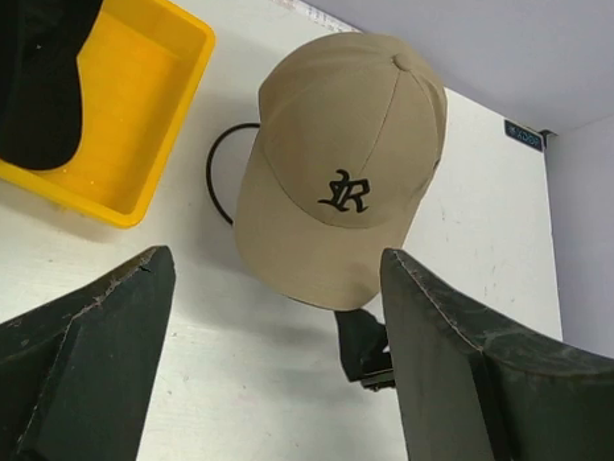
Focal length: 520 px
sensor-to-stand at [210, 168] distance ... 58.7 cm
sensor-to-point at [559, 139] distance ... 103.0 cm
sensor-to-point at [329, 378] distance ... 61.6 cm
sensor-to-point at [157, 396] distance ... 50.6 cm
